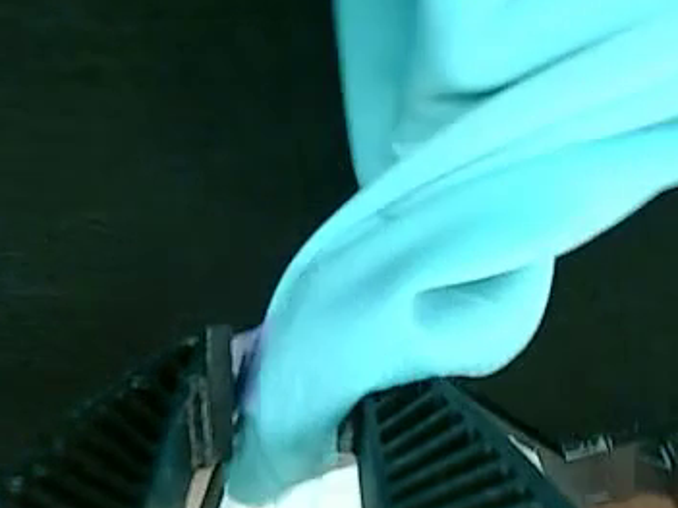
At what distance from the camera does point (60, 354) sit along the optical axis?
0.219 meters

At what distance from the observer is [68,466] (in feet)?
0.324

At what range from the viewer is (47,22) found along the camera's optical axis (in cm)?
16.5

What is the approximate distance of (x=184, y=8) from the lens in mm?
166

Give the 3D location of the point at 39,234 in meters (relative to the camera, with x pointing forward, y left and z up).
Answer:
(0.195, 0.067, 0.004)

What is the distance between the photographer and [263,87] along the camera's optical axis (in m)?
0.178

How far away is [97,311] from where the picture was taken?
21.1 cm

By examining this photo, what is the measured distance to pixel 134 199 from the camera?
19.2 centimetres

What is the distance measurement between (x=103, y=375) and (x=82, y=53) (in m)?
0.091

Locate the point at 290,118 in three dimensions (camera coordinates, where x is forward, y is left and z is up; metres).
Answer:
(0.183, 0.010, 0.028)

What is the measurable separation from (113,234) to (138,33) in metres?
0.050

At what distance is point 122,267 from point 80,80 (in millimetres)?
49

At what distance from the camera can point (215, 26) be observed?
0.555 feet

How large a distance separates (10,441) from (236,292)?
0.081 metres

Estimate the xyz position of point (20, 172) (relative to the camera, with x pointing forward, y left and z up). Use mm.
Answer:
(185, 68, 17)

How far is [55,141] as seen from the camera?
18.1 centimetres
